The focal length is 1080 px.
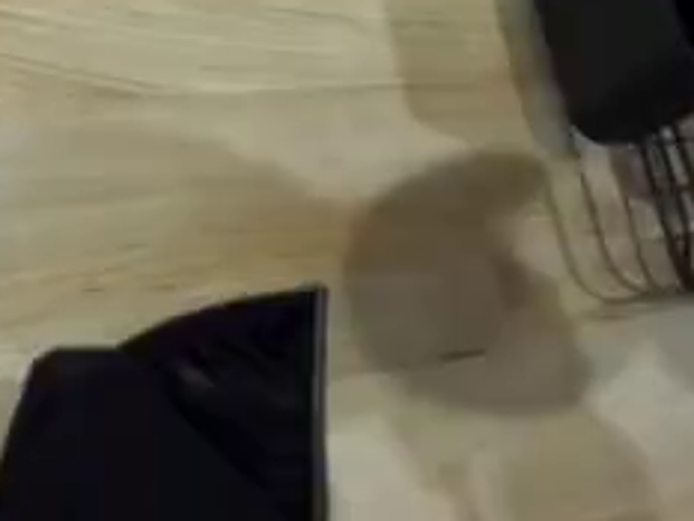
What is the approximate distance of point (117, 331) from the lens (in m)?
0.441

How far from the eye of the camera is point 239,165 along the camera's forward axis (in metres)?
0.488

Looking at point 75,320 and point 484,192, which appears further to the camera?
point 484,192

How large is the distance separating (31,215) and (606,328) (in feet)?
0.968

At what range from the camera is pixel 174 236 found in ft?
1.521

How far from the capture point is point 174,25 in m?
0.491

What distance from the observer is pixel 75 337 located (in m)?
0.433

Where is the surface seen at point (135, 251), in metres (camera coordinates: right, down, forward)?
(-0.089, -0.004, 0.454)

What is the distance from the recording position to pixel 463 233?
536 mm

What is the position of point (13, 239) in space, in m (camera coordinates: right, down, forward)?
(-0.133, -0.008, 0.431)

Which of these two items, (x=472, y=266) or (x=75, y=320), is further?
(x=472, y=266)

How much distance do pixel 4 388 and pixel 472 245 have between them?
0.772 feet

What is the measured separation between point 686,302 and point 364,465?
22.2 centimetres

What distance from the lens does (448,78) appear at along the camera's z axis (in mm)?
558

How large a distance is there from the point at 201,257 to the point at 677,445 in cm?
27.1

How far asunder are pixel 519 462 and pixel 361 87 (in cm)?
19.6

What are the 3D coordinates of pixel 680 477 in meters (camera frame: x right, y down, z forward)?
(0.170, 0.110, 0.560)

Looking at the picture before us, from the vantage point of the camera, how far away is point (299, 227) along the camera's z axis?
493 mm

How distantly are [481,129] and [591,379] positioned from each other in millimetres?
139

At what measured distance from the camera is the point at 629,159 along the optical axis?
604 millimetres
